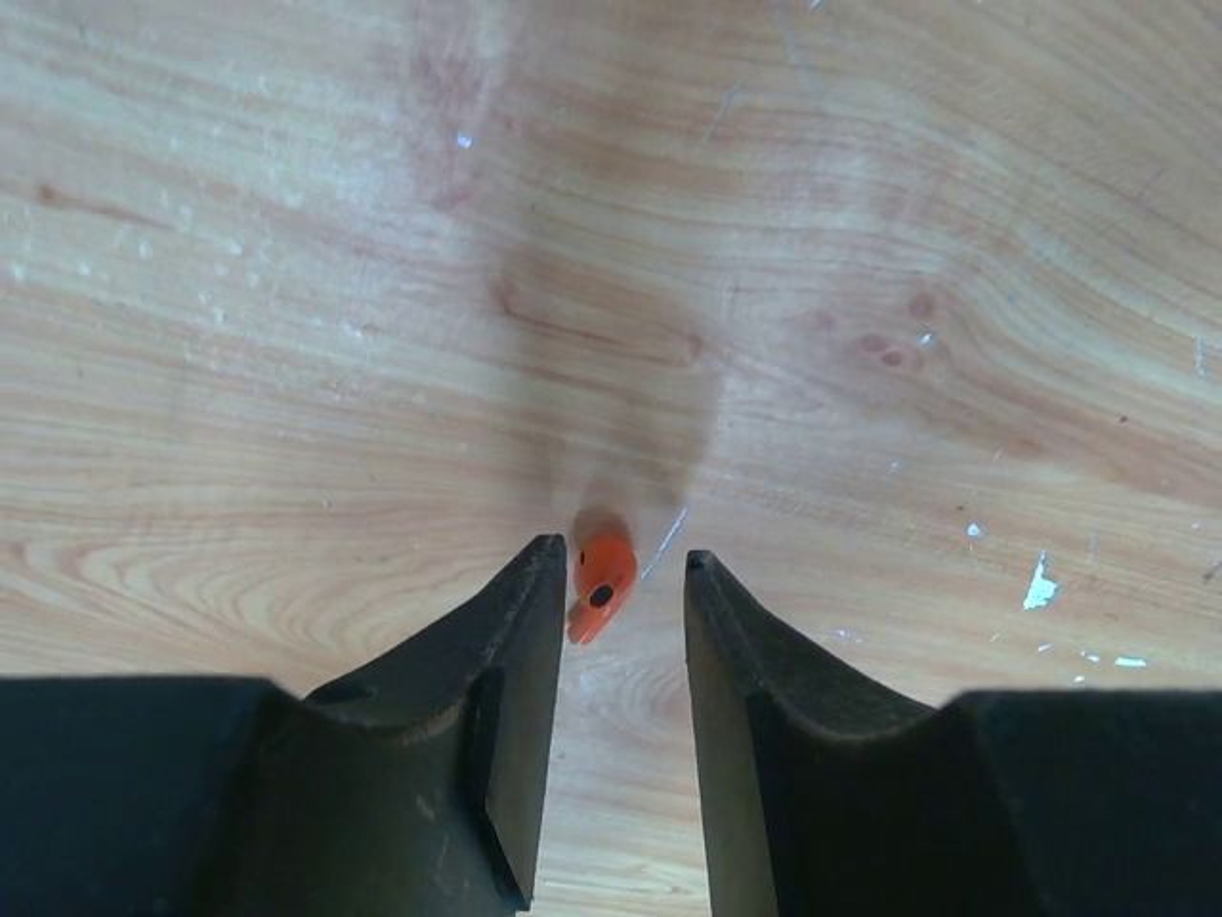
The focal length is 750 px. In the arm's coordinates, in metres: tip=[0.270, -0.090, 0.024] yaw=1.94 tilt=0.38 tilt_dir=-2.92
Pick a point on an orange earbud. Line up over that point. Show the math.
Orange earbud: pixel (604, 577)
Going straight down, the gripper lands at: (616, 517)
Offset right in the image ≈ -0.003 m
Offset up in the image ≈ -0.013 m
Image right, in the arm's axes = (cos(yaw), sin(yaw)) = (cos(1.94), sin(1.94)) = (-0.361, 0.933)
Image up, in the arm's axes = (-sin(yaw), cos(yaw)) = (-0.933, -0.361)
Move = offset right · image right + offset up · image up = -0.003 · (-0.361, 0.933) + (-0.013) · (-0.933, -0.361) = (0.013, 0.002) m
Goal = tip + move = (0.270, -0.090) + (0.013, 0.002) = (0.283, -0.088) m
Distance to move = √(0.013² + 0.002²) = 0.013 m
Lined up already (within 0.02 m)? 0.013 < 0.02, so yes
